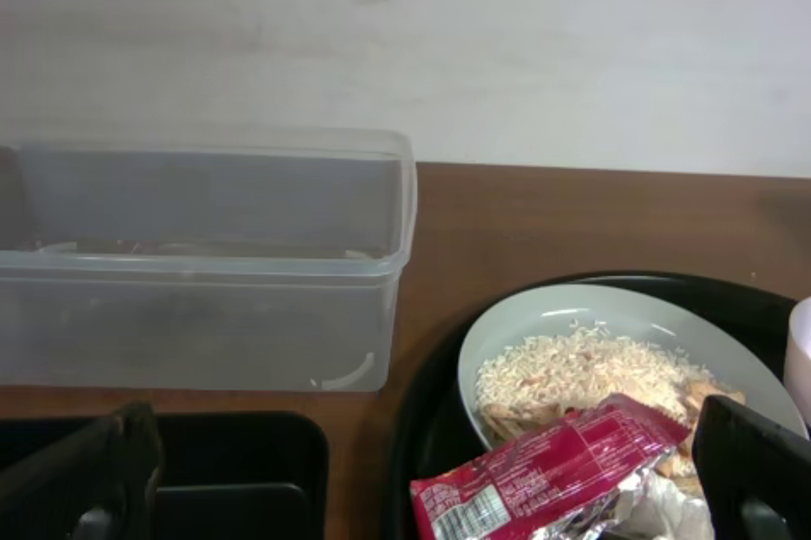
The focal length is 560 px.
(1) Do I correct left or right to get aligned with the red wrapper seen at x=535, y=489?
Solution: right
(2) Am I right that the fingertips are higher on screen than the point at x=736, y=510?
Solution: yes
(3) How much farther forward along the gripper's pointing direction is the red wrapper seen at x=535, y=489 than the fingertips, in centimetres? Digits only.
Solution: 9.4
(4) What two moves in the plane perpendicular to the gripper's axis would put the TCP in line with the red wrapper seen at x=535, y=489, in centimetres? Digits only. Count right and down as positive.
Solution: 4.5, 13.1
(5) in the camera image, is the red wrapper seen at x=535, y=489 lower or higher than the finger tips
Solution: lower
